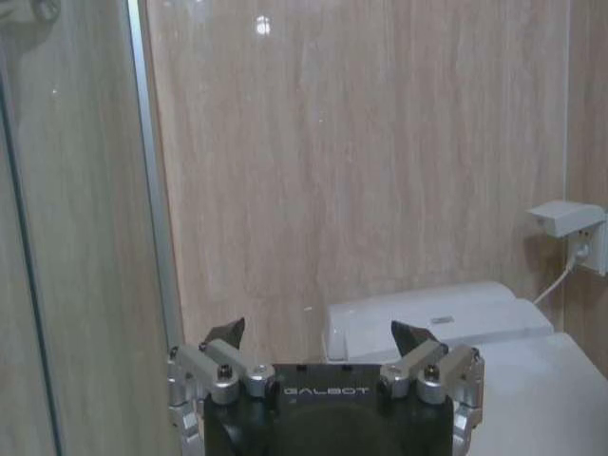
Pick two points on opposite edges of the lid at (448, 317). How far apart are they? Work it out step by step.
True size ≈ 41.2 cm
Edge pixels: (324, 338), (532, 304)
Size in the image = √((532 − 324)² + (338 − 304)²) = 211 px
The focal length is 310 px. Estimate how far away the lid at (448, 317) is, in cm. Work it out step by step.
Depth = focal length × true size / size in the image = 310 × 41.2 / 211 = 60.5 cm
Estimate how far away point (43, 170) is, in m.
0.739
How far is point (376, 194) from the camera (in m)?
0.798
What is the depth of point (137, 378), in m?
0.744
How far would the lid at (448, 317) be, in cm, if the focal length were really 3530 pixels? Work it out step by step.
Depth = focal length × true size / size in the image = 3530 × 41.2 / 211 = 689.3 cm
